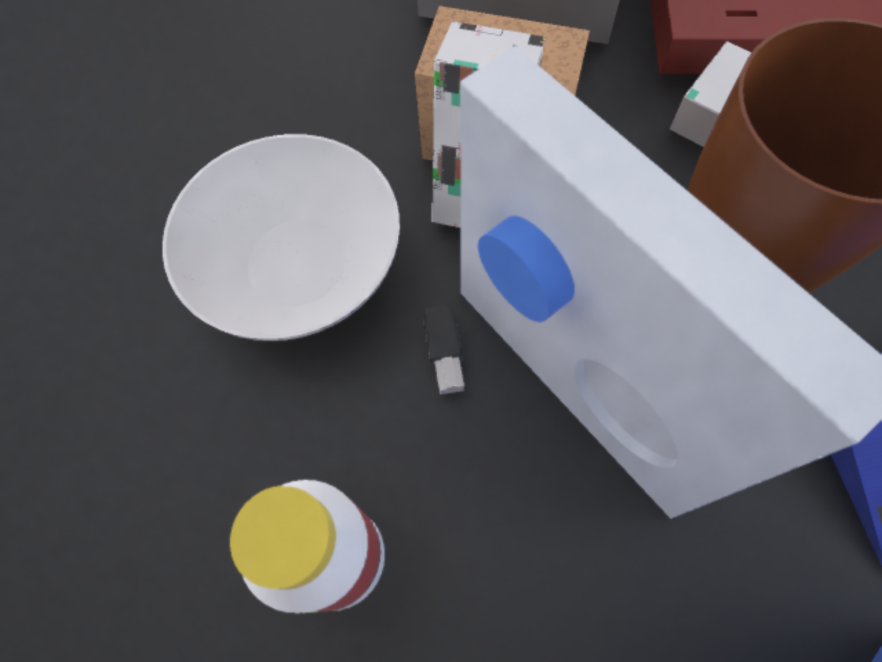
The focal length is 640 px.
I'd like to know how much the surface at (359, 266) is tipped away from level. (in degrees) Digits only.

36

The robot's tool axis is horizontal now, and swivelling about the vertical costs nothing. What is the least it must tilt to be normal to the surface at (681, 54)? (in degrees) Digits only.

0

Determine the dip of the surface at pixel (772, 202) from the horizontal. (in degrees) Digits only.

89

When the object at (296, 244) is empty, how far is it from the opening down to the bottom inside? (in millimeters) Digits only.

32

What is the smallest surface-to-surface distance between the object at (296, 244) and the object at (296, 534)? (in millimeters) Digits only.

70

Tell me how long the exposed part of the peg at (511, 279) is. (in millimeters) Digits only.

12

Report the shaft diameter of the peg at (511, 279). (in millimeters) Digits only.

37

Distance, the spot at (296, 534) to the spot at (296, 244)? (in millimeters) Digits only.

184

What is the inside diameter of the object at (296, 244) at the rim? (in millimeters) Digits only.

110

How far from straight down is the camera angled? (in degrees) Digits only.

23

